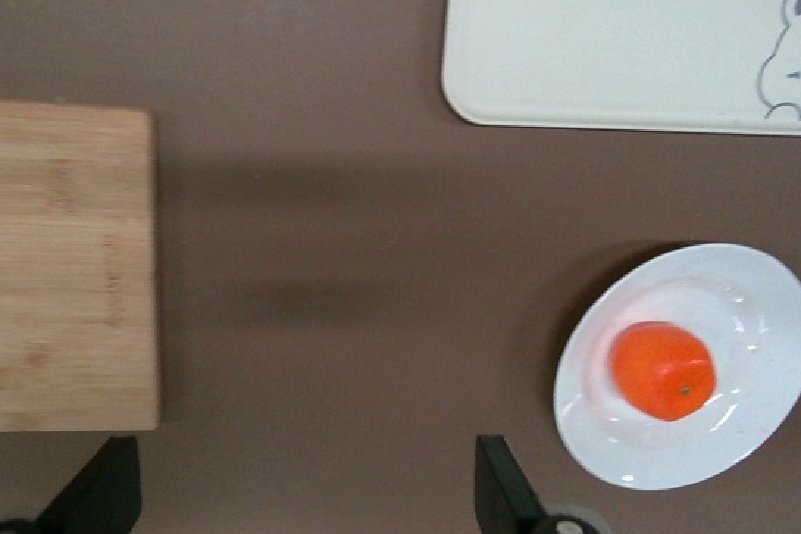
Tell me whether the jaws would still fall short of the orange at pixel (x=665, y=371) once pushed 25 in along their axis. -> nope
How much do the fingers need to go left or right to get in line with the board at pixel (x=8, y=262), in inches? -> left: 8.5 in
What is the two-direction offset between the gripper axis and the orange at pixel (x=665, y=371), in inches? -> right: 10.2 in, down: 2.7 in
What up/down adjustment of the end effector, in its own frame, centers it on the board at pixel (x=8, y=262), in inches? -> up: 0.9 in
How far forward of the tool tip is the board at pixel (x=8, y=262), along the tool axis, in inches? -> approximately 8.6 in
